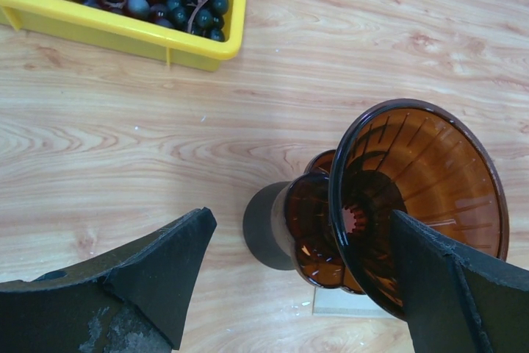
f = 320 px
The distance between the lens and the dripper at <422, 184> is 192 millimeters.
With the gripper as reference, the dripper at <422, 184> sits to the right.
